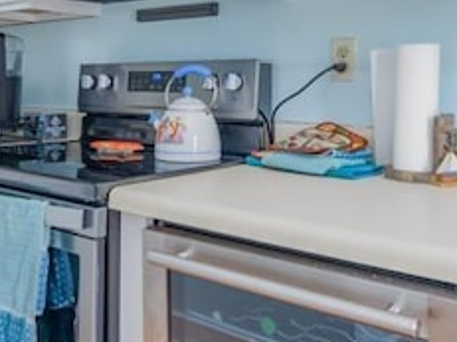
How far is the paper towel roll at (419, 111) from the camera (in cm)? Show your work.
Edges: (419, 43), (413, 179)
True size ≈ 29.5 cm
Size in the image = sqrt((419 - 413)^2 + (179 - 43)^2) = 136 px
Focal length ≈ 610 px
Distance = focal length * true size / size in the image = 610 * 29.5 / 136 = 132.3 cm
